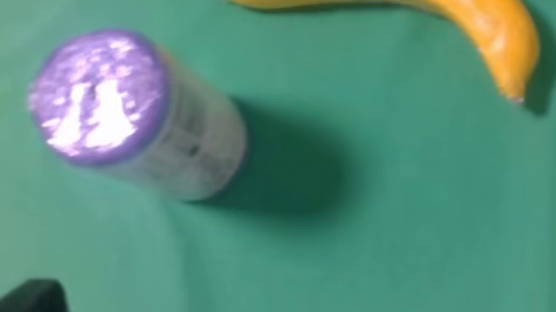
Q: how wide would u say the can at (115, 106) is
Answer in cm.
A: Approx. 5.6 centimeters
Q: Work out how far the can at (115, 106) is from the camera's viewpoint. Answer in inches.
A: Approx. 12.9 inches
